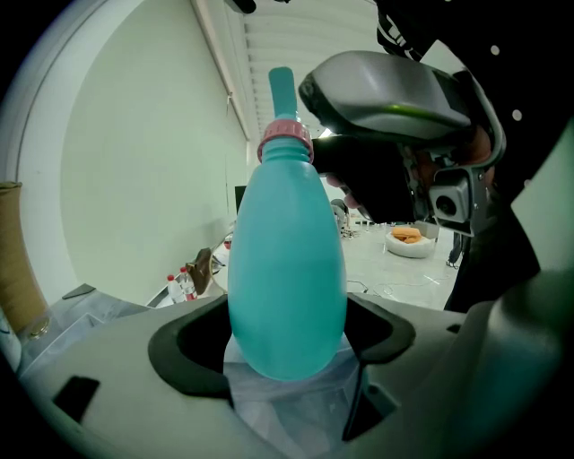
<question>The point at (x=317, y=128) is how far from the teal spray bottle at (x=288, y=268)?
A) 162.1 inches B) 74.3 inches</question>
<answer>A</answer>
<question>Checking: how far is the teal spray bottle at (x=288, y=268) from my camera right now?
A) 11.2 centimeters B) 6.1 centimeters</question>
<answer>B</answer>
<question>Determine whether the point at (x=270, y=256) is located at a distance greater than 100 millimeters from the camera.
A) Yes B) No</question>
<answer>B</answer>
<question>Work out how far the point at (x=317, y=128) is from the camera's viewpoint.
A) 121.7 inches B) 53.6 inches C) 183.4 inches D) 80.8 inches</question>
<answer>A</answer>
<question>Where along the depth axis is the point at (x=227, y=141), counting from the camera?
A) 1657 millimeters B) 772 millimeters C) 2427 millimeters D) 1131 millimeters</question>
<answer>A</answer>
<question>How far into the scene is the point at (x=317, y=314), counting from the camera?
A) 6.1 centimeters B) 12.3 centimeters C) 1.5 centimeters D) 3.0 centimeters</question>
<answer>A</answer>
